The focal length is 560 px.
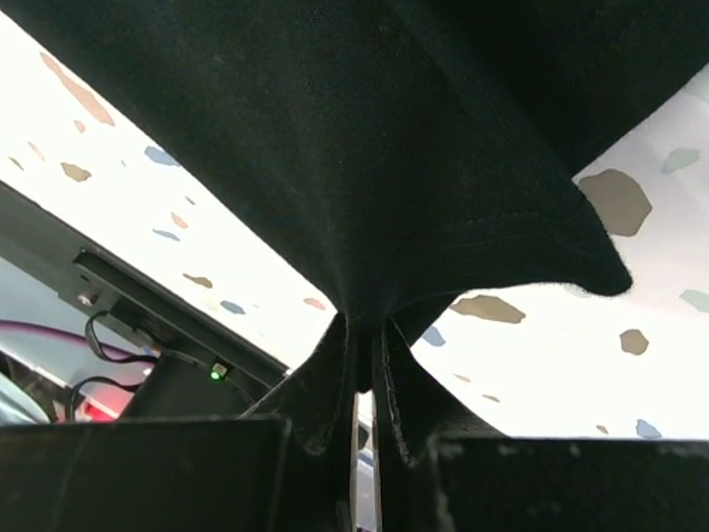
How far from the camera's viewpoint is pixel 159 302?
1.034 feet

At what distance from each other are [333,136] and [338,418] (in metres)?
0.072

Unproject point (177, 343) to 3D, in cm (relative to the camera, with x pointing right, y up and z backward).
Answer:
(-10.0, -4.4, -32.0)

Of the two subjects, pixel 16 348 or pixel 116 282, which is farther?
pixel 16 348

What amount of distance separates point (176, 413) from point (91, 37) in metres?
0.207

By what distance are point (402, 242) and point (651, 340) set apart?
0.271 feet

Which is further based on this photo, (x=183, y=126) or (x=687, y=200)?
(x=183, y=126)

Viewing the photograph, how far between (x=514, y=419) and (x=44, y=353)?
57.4 cm

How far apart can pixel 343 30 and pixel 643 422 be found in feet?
0.567

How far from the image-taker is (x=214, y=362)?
0.320m

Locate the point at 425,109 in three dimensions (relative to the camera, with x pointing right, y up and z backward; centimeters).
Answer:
(1.5, 3.3, -11.8)

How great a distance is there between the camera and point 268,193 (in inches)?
6.66

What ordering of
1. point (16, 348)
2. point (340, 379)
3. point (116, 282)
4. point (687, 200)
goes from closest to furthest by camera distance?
point (340, 379) < point (687, 200) < point (116, 282) < point (16, 348)

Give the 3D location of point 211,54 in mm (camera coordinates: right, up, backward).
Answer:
(-36, 53, -140)

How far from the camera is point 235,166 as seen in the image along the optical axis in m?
0.168

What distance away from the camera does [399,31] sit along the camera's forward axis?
4.24 inches

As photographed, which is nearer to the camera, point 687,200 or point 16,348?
point 687,200

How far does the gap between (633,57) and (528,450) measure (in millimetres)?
87

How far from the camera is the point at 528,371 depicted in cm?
20.7

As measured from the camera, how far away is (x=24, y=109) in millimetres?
219

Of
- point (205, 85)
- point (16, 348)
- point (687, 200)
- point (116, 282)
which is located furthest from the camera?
point (16, 348)

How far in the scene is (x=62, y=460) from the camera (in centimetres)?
3.3

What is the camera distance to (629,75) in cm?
9.7
